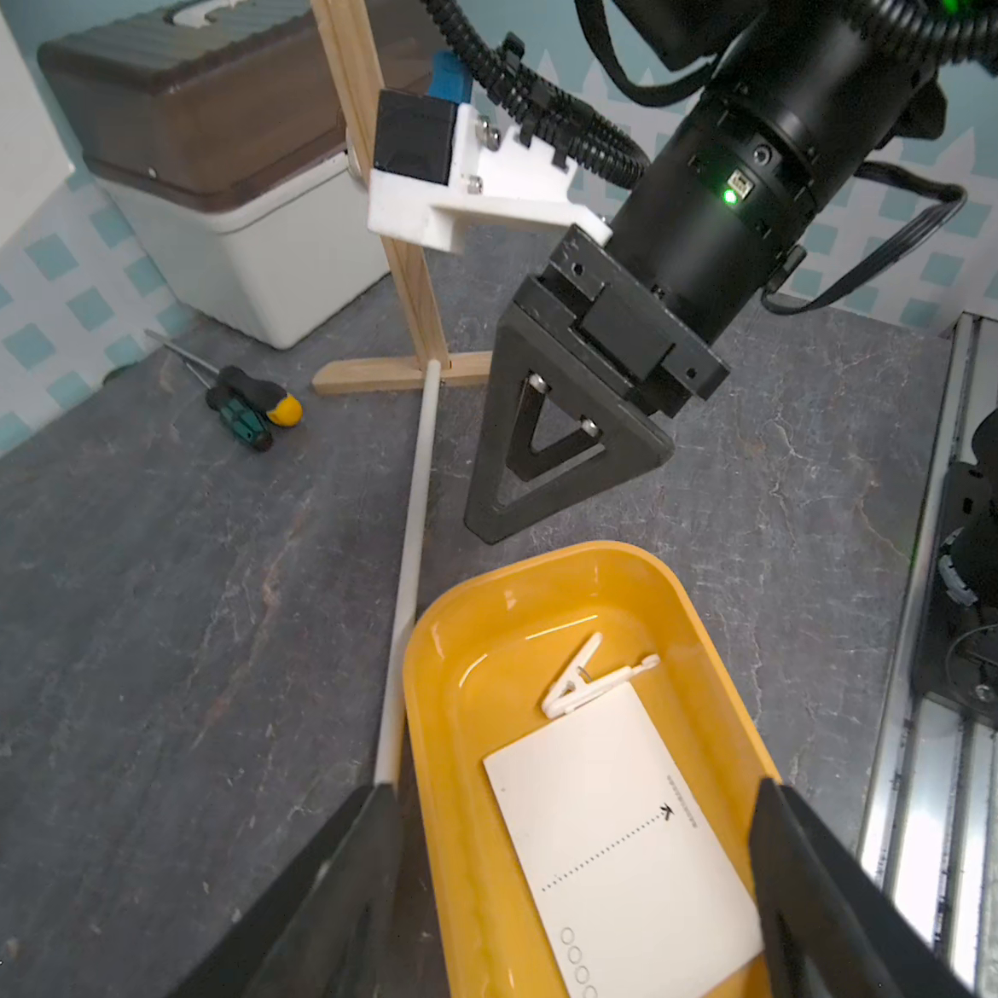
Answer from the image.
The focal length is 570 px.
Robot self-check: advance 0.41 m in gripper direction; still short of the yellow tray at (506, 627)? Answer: No
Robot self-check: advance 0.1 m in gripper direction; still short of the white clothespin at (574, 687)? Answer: Yes
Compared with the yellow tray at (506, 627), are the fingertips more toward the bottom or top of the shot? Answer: Bottom
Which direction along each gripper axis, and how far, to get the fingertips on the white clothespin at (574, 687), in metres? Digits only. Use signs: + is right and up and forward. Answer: 0.004, -0.175, 0.208
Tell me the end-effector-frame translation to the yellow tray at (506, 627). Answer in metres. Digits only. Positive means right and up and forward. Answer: -0.039, -0.147, 0.230
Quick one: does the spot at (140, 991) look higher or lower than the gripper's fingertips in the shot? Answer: Lower
